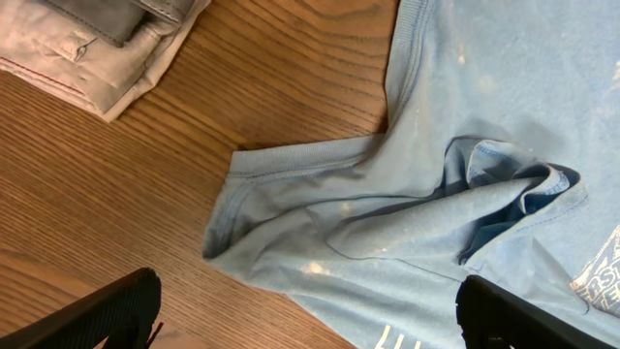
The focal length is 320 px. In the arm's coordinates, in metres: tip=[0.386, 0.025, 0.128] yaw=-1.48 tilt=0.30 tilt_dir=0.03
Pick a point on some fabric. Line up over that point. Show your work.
Fabric: at (358, 222)
Spot straight below the gripper: (306, 194)
Error right in the picture: about 0.036 m
Error up in the picture: about -0.018 m
Picture right, in the arm's axes = (cos(yaw), sin(yaw)) = (cos(-1.48), sin(-1.48)) = (0.091, -0.996)
Picture up, in the arm's axes = (-sin(yaw), cos(yaw)) = (0.996, 0.091)
Move = error right * picture right + error up * picture up = 0.036 * (0.091, -0.996) + (-0.018) * (0.996, 0.091) = (-0.015, -0.037) m
Goal = tip + move = (0.386, 0.025) + (-0.015, -0.037) = (0.371, -0.012) m
Length of the move = sqrt((-0.015)^2 + (-0.037)^2) = 0.040 m
Lined up before the move (within 0.02 m)? 0.040 >= 0.02, so no
